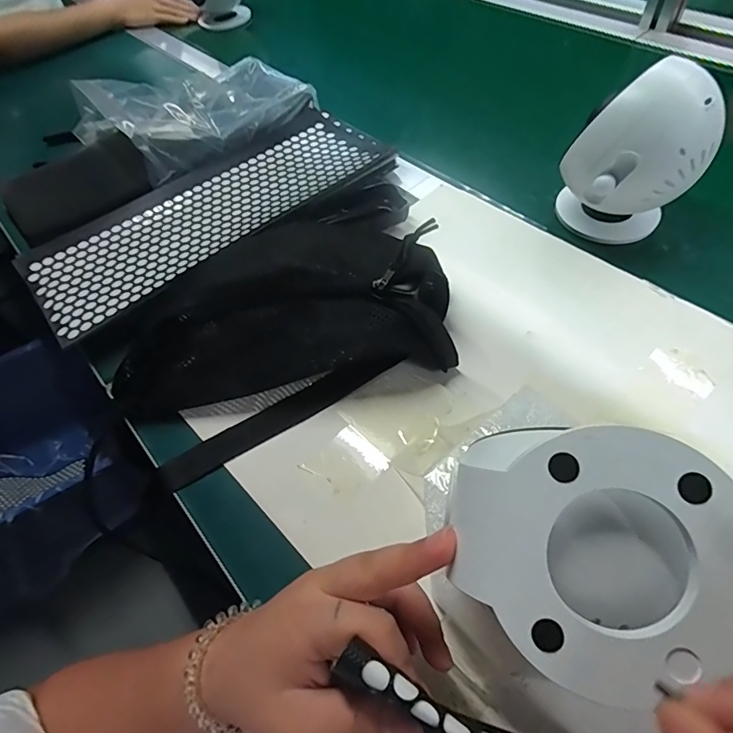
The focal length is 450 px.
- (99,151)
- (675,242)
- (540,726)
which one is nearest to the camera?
(540,726)

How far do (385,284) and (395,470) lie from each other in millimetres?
136

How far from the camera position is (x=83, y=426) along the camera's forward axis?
1.210m

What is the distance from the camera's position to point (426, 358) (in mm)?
342

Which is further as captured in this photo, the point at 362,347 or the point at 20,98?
the point at 20,98

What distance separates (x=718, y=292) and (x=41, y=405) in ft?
4.477

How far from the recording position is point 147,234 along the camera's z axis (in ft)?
1.459

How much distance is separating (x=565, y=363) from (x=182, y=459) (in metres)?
0.299

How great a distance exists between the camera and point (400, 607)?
0.720ft

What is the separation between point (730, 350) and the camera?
0.334 meters

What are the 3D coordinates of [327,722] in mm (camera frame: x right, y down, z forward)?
(-16, 148, 187)

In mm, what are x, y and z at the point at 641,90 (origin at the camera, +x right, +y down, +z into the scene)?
(199, -199, 326)

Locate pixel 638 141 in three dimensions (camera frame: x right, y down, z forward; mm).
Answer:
(202, -167, 335)

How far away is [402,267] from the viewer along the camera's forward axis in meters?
0.341

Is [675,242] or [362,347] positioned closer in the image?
[362,347]

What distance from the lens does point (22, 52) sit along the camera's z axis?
77.5cm

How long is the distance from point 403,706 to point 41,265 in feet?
1.546

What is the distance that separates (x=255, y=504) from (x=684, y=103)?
418 millimetres

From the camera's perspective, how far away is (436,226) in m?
0.371

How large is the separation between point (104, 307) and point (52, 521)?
0.687 metres

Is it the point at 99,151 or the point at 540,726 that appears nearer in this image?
the point at 540,726

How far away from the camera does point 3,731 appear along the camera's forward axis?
0.813 feet

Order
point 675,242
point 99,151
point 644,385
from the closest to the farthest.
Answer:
point 644,385 → point 675,242 → point 99,151
